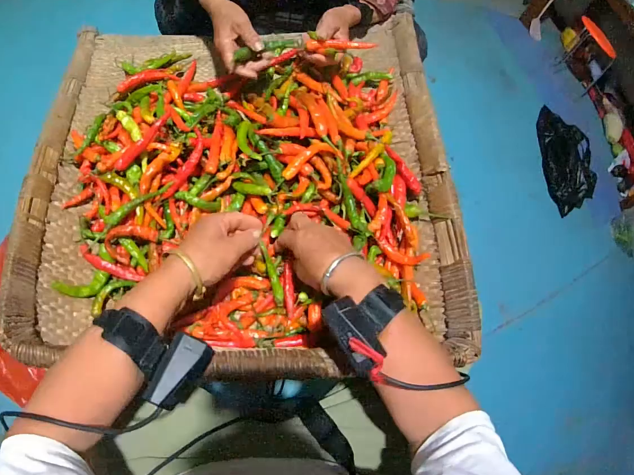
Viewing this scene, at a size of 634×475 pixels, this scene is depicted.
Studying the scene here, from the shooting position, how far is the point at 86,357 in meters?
0.219

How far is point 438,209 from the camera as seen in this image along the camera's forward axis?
1.525ft

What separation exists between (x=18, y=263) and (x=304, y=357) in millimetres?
331

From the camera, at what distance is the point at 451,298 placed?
0.426 m

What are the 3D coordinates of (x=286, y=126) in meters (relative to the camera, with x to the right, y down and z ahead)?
(-0.039, -0.156, 0.468)

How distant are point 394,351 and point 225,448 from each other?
0.708ft

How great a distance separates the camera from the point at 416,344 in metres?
0.316

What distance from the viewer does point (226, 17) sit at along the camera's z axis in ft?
1.392

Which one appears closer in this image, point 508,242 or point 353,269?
point 353,269

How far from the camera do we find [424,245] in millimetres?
478

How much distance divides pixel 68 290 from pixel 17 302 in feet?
0.248

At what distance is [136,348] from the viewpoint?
0.247 meters

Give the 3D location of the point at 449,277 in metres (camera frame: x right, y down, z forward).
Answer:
(0.175, 0.052, 0.431)

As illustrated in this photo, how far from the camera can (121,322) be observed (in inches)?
9.64

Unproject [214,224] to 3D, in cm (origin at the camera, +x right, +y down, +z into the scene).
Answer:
(-9.9, -1.3, 32.7)

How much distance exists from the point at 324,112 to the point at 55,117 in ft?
1.321

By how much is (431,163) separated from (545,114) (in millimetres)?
1476

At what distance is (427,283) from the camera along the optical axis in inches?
18.17

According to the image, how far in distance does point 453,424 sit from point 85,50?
773mm
